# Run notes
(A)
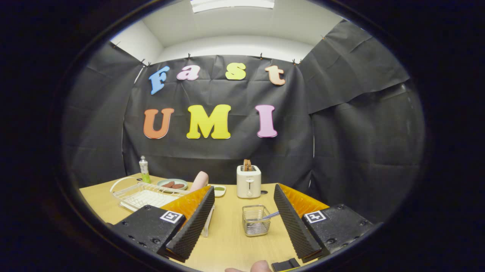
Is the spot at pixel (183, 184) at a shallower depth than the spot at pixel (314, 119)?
yes
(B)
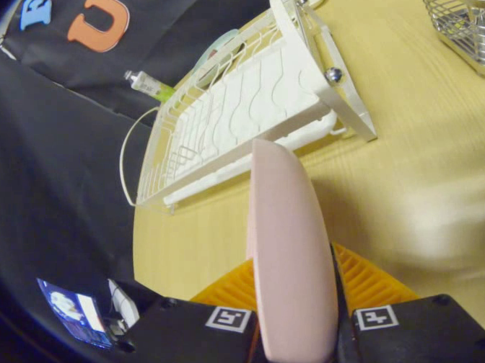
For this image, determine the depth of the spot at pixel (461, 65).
0.119 m
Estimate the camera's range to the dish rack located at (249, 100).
0.346 m
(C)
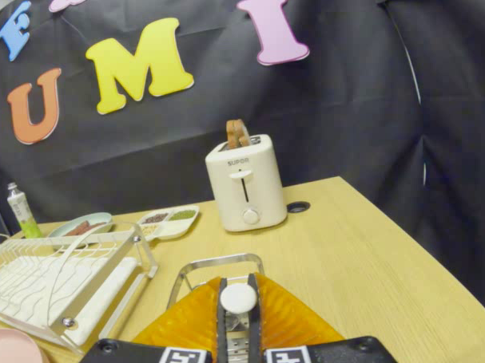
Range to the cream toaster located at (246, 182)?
0.421 m
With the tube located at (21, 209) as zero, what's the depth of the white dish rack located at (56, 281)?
-0.210 m
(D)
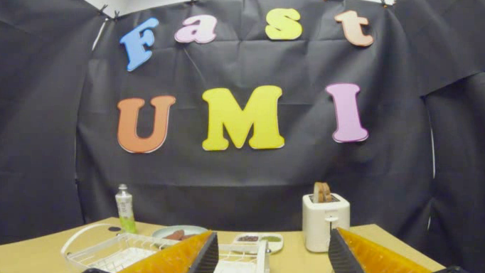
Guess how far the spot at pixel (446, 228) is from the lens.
0.598 m
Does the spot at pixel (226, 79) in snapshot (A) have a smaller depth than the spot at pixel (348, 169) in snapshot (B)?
no
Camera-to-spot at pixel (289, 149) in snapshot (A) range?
0.955 m
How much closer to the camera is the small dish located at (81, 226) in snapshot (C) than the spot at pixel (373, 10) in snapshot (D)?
0.345 m
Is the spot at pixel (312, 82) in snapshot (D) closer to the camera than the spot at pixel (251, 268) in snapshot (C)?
no
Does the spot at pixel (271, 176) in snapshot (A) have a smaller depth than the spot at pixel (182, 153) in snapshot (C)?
no
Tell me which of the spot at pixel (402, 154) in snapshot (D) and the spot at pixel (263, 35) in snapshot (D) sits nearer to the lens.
the spot at pixel (402, 154) in snapshot (D)
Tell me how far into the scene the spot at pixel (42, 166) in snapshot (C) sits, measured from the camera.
0.772 m
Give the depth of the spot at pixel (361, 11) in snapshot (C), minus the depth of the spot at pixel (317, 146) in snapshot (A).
-0.295 m
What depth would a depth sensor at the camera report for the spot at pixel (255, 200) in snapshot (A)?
0.530 m
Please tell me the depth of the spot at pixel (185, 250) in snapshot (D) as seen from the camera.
0.115 m
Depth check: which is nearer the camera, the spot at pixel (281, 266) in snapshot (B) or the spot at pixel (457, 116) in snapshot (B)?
the spot at pixel (281, 266) in snapshot (B)
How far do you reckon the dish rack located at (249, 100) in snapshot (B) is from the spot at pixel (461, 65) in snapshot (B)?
0.301 m
